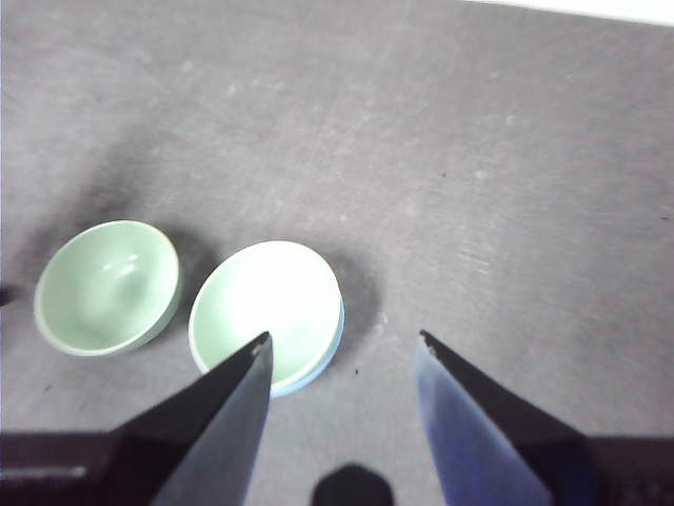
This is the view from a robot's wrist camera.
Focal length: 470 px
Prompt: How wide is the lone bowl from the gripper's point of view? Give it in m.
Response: 0.135

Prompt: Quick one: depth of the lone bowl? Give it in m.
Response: 0.495

